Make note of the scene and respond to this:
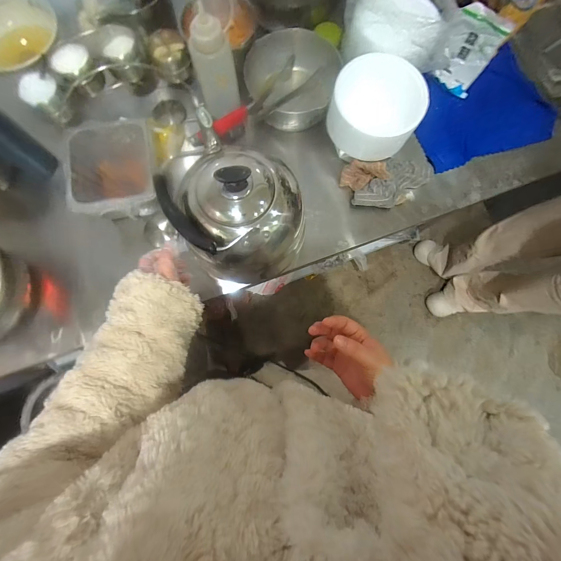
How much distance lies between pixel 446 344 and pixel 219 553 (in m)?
1.500

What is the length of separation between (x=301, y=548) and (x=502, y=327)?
1590mm

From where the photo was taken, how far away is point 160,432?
21.2 centimetres

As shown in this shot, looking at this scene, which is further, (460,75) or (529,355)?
(529,355)

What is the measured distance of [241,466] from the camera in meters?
0.188

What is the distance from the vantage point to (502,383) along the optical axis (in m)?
1.342

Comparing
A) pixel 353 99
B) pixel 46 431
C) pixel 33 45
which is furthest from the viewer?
pixel 33 45

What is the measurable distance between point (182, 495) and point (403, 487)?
11.9 centimetres

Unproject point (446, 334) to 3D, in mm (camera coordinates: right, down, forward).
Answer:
(795, 256, 1379)

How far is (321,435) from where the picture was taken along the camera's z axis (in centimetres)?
22.2

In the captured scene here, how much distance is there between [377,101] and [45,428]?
0.687 meters

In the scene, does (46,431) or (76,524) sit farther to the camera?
(46,431)

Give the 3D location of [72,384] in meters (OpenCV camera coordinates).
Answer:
(-0.221, 0.110, 0.306)

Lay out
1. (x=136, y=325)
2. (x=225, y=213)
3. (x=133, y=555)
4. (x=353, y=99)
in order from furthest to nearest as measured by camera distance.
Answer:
(x=353, y=99)
(x=225, y=213)
(x=136, y=325)
(x=133, y=555)

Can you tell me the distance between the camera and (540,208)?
853 mm

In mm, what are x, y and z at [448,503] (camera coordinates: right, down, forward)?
(71, 94, 121)

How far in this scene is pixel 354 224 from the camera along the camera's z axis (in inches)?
25.53

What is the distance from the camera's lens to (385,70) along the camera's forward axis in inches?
20.54

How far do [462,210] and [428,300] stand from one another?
1.767ft

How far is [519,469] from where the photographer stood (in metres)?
0.132

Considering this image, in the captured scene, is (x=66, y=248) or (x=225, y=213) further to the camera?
(x=66, y=248)

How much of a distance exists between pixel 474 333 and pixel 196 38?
59.69 inches

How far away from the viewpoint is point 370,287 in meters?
1.388
